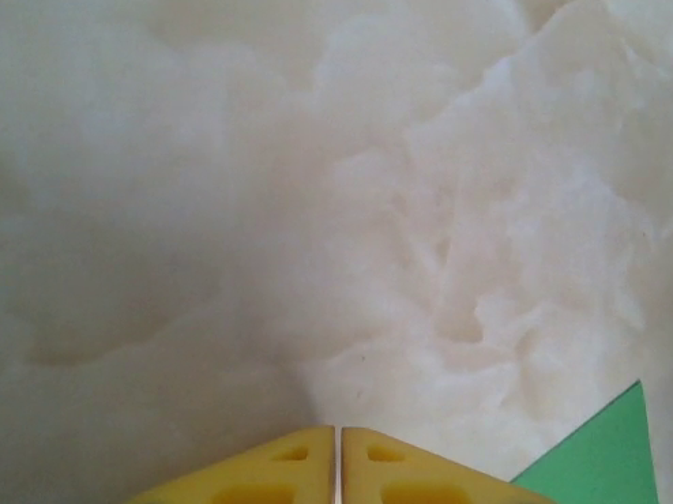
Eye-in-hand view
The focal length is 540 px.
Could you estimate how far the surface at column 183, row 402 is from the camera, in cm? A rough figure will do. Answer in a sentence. The camera sees the surface at column 183, row 402 at a depth of 8 cm.
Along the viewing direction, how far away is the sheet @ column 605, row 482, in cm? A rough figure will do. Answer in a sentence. The estimated depth of the sheet @ column 605, row 482 from the camera is 15 cm.
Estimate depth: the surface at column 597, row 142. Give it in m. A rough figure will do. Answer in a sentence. In this image, the depth of the surface at column 597, row 142 is roughly 0.14 m.
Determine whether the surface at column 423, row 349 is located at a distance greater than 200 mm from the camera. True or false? false
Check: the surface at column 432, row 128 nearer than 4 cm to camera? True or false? false
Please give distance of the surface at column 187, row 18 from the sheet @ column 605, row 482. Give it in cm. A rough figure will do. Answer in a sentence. The surface at column 187, row 18 and the sheet @ column 605, row 482 sit about 15 cm from each other.
